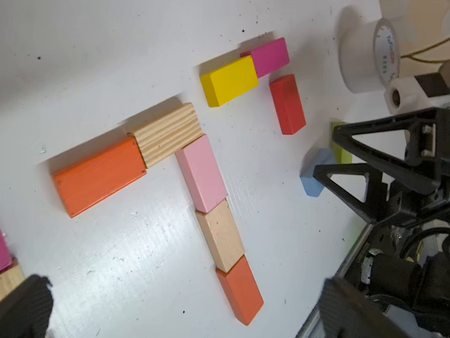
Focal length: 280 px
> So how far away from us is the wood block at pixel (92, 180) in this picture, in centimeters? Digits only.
19.1
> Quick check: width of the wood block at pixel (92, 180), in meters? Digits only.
0.029
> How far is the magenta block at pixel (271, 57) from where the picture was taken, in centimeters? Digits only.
30.1
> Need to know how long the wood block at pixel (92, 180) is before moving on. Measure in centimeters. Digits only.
6.0
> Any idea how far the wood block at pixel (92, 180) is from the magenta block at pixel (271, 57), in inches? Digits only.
8.5
